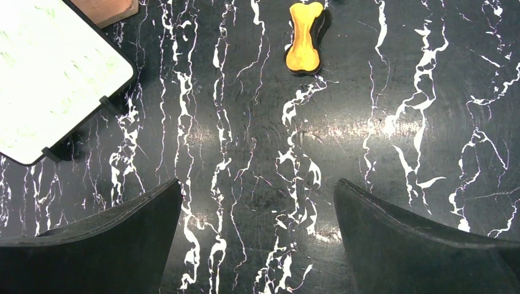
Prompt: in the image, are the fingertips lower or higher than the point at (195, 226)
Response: higher

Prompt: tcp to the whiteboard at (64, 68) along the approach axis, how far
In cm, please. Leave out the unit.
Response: 23.8

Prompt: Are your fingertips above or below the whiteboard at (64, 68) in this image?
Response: below

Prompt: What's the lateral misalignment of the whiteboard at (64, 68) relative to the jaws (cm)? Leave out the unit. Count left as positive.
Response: 25.9

